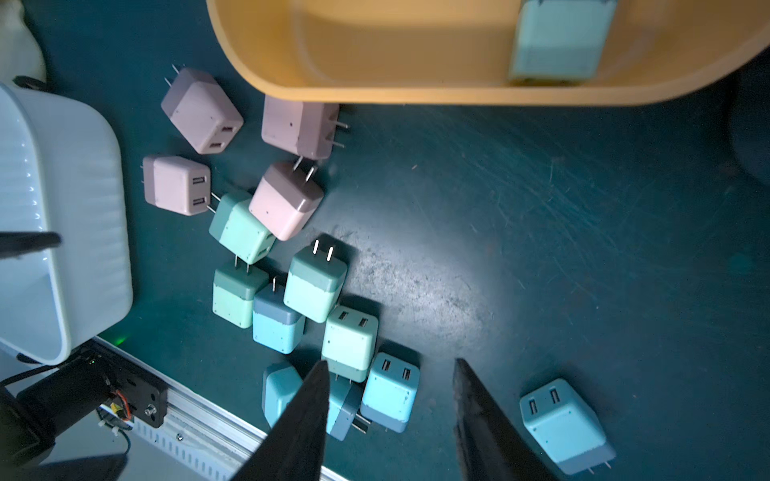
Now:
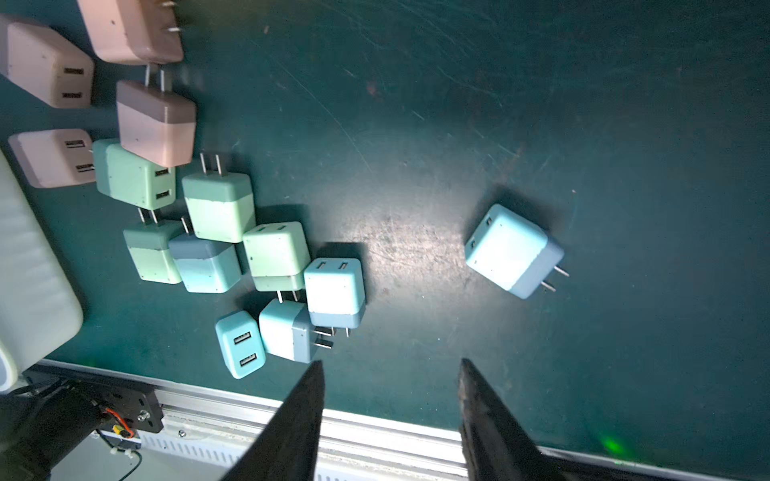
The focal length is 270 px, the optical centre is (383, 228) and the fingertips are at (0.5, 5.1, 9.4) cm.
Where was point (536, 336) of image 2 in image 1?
out of view
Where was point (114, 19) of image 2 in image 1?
[294, 122]
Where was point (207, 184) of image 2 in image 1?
[316, 272]
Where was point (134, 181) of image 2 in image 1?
[247, 240]
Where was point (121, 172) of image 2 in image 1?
[239, 228]
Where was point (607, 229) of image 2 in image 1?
[653, 438]
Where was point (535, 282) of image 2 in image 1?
[582, 467]
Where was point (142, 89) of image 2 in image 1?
[289, 176]
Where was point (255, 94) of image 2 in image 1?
[380, 207]
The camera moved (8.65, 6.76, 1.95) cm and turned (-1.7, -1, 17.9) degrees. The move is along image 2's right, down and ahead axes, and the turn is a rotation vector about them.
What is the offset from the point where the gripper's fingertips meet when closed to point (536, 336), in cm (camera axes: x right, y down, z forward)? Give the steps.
Same point in image 1: out of view, so can't triangulate
Depth by eye ≈ 21.1 cm
Right of the camera ≈ 12.0 cm
Down from the camera ≈ 7.9 cm
From the fingertips = (right, down, depth) − fingertips = (12.0, 7.9, 21.1) − (0.5, 5.1, 9.4) = (11.5, 2.8, 11.7) cm
Between the fingers? no
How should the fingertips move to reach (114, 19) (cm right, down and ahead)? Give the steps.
Same point in image 1: (294, 122)
Lens distortion: small
With the camera's turn undone = (294, 122) rotated by (1.7, 1, -17.9) degrees = (269, 146)
Shift in x = 269 − 114 = 155 px
Pixels from centre = 269 − 383 = -114 px
Depth = (focal length × move right − pixels from centre × move ahead) ÷ shift = (270 × 8.65 − (-114) × 1.95) ÷ 155 = (2335.5 − (-222.3)) ÷ 155 = 2557.8 ÷ 155 = 16.5 cm
Right of the camera ≈ -16.6 cm
Down from the camera ≈ -12.0 cm
From the fingertips = (right, down, depth) − fingertips = (-16.6, -12.0, 16.5) − (0.5, 5.1, 9.4) = (-17.1, -17.1, 7.1) cm
Between the fingers? no
